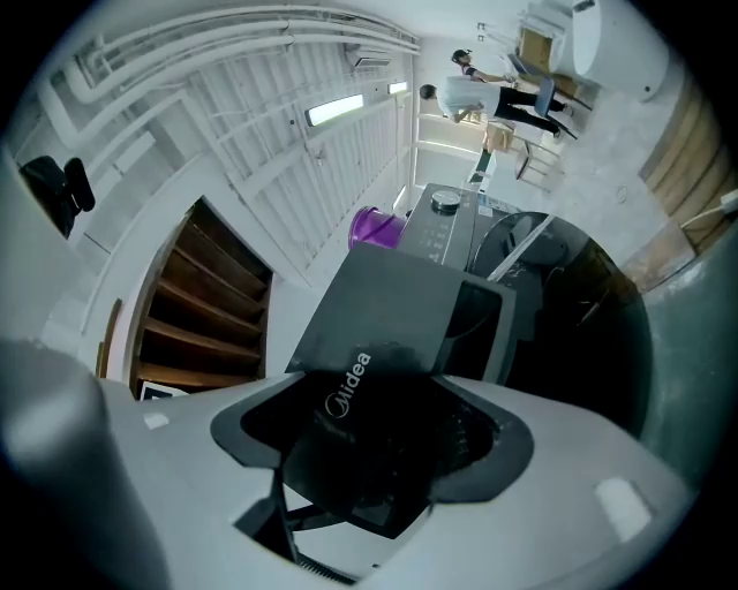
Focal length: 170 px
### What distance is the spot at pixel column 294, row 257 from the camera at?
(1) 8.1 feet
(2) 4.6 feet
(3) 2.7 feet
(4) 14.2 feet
(1)

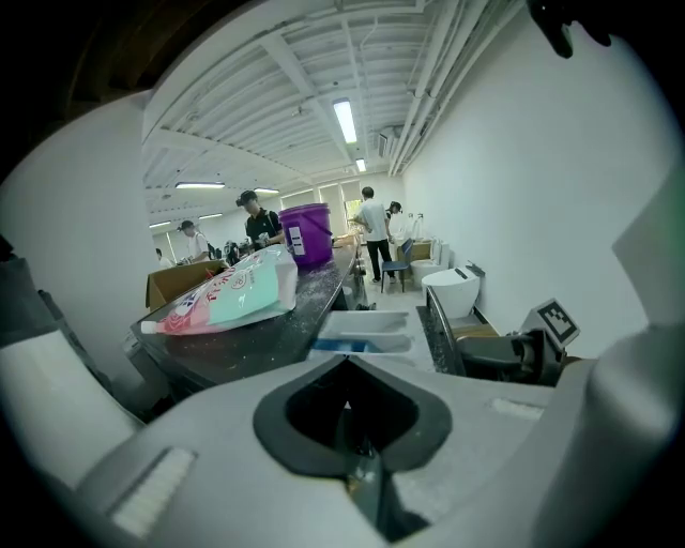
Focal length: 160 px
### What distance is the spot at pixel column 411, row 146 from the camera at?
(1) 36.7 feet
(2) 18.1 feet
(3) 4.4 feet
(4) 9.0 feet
(4)

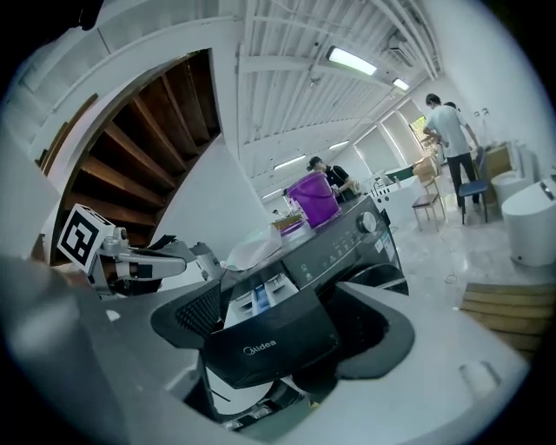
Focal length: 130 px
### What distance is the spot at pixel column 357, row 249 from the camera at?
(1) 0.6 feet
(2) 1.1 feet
(2)

